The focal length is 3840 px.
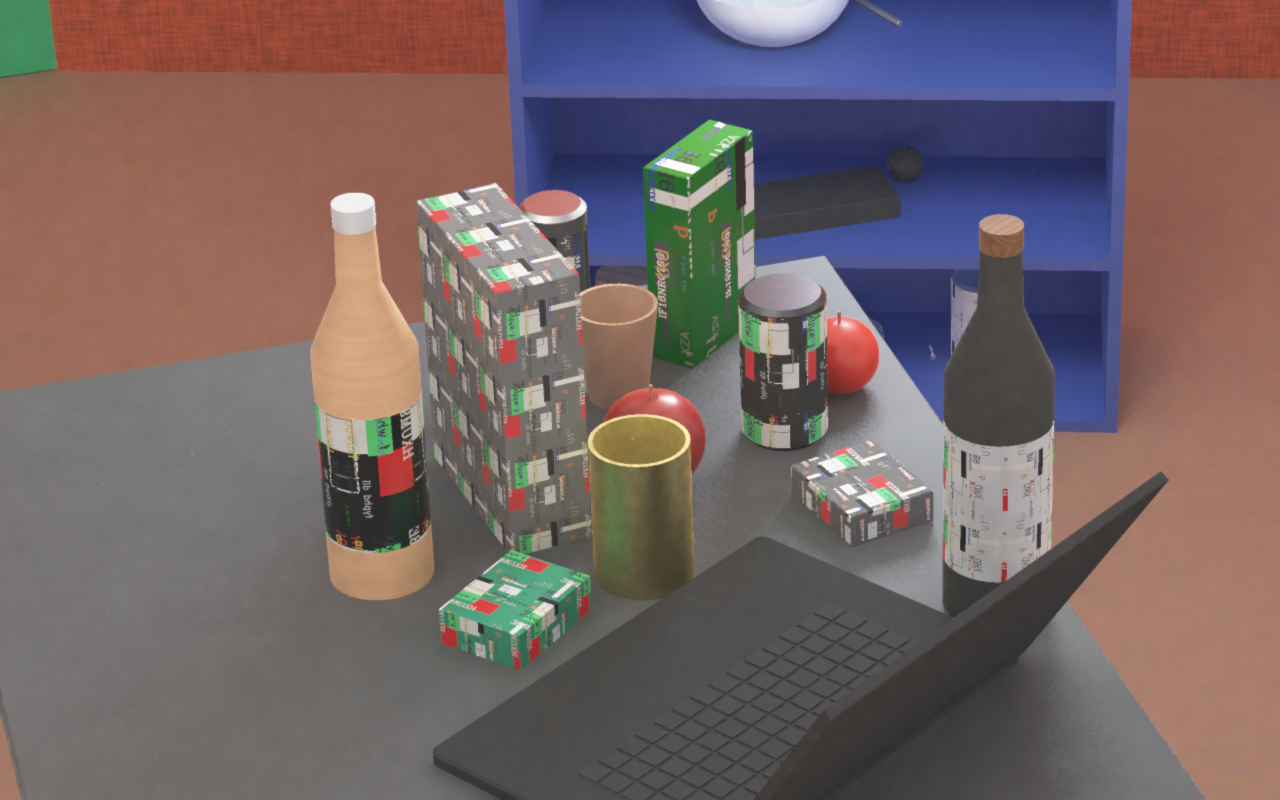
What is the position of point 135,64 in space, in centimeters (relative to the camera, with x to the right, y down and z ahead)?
(-70.1, -46.6, 533.7)

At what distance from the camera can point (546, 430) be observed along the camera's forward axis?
9.058 feet

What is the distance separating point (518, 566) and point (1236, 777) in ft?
4.29

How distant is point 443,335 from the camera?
283.1 cm

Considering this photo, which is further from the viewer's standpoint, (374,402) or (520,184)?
(520,184)

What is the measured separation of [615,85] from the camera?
4.24 meters

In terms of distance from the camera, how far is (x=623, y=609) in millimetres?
2737

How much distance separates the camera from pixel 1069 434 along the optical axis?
4.41 metres

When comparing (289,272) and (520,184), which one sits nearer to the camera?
(520,184)

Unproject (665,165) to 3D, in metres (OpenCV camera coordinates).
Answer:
(0.020, -0.181, 2.967)

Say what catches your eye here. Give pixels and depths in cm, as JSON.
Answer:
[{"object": "box", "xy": [515, 610], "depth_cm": 268.5}]

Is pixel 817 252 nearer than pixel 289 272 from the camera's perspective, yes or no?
Yes

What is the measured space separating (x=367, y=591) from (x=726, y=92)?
157.9cm

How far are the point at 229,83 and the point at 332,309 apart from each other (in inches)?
105.47

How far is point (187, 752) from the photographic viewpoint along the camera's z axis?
260.2 cm

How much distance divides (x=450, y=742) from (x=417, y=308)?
7.126ft

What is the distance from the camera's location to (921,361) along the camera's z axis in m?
4.54

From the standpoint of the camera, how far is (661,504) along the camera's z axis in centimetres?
270.9
